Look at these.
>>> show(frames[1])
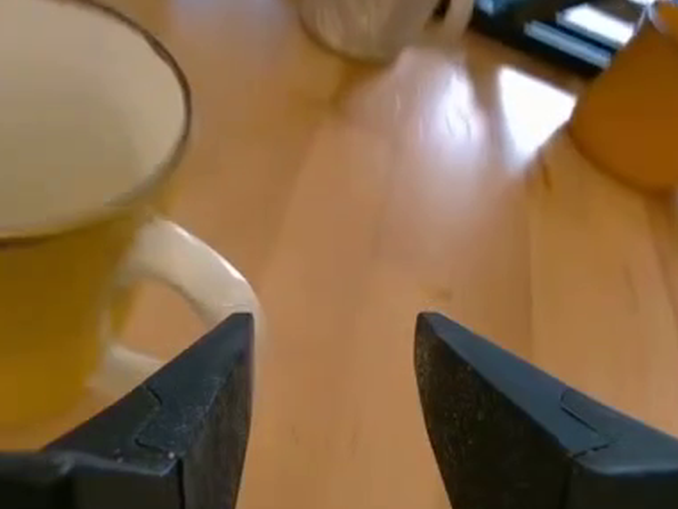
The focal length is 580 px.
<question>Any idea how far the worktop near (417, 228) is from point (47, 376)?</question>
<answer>21.7 cm</answer>
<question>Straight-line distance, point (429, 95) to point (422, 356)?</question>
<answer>35.6 cm</answer>
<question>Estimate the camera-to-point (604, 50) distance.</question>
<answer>54.5 cm</answer>
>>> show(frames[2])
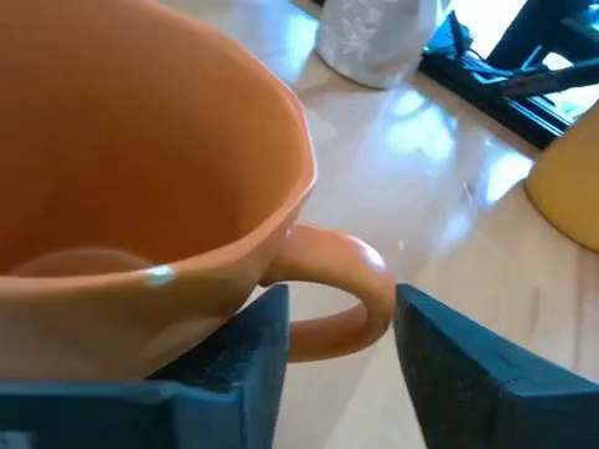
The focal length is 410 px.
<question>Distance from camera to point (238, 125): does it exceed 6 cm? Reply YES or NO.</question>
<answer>YES</answer>
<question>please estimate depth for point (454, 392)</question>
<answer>7.0 cm</answer>
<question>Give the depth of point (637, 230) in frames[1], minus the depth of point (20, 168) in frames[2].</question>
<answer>29.1 cm</answer>
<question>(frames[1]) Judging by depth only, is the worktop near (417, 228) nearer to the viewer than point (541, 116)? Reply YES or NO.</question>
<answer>YES</answer>
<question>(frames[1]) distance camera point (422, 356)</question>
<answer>10.4 cm</answer>
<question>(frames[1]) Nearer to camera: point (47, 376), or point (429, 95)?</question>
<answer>point (47, 376)</answer>
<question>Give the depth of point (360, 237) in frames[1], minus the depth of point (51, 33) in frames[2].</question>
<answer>20.6 cm</answer>
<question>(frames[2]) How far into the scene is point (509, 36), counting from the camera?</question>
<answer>81.3 cm</answer>
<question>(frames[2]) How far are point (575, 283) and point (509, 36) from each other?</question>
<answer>72.5 cm</answer>
